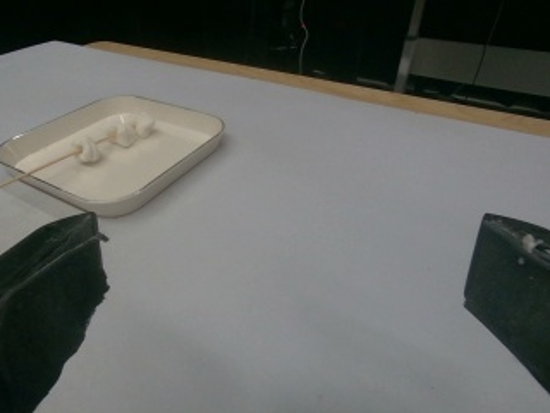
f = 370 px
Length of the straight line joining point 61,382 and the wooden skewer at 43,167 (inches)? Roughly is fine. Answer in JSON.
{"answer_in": 8}
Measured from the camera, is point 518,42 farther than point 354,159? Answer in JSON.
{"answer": true}
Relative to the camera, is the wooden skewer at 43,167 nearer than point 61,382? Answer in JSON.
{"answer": false}
